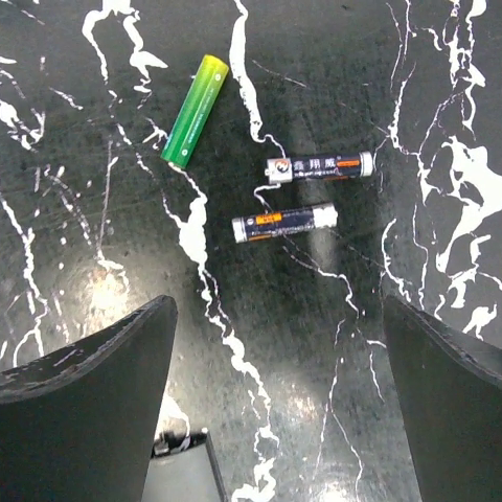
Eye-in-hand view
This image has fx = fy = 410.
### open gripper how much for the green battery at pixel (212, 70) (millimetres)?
~10 mm

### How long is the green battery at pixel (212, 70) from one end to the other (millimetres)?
~42 mm

